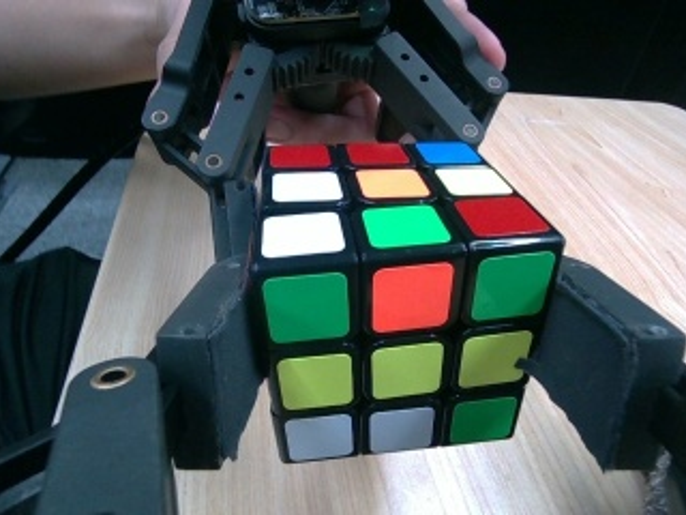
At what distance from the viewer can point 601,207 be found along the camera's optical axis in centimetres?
34.5

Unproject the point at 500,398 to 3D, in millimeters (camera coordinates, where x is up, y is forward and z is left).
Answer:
(-28, 92, -31)

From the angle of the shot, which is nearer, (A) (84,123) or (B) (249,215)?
(B) (249,215)

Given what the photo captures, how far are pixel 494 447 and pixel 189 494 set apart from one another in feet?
0.382

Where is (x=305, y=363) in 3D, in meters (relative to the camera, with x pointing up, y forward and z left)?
(-0.019, 0.082, 0.006)

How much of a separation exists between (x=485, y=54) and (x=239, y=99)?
8.5 cm

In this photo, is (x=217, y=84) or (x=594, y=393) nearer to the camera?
(x=594, y=393)

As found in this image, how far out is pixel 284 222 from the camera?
82 mm

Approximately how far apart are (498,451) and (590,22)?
1.285m

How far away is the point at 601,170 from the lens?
395mm

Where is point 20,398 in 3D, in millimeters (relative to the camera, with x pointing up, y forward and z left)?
(-86, 288, 196)

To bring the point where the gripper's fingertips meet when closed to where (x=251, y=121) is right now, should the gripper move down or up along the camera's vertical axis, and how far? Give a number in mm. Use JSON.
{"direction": "up", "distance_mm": 48}

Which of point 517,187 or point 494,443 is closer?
point 494,443

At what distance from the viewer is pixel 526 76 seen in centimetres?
119.0

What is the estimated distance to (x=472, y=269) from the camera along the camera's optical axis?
0.252ft

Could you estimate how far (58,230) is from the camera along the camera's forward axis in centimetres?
123.0

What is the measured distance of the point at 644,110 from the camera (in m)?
0.532

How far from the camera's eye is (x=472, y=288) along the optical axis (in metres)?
0.079

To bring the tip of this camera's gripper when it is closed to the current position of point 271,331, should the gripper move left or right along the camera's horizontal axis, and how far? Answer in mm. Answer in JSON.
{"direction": "left", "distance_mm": 25}

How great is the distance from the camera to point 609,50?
1.191 meters

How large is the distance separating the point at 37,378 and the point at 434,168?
0.309 m

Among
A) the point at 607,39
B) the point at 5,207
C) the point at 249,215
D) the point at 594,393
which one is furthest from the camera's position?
the point at 5,207

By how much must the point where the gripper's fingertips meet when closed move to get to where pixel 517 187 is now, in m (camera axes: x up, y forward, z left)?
(0.060, 0.241, -0.122)

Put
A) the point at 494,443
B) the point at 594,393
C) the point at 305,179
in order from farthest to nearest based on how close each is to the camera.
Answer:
the point at 494,443 → the point at 305,179 → the point at 594,393

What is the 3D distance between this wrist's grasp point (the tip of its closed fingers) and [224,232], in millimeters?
52

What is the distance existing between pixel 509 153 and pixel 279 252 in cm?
37.0

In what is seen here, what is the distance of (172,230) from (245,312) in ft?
0.692
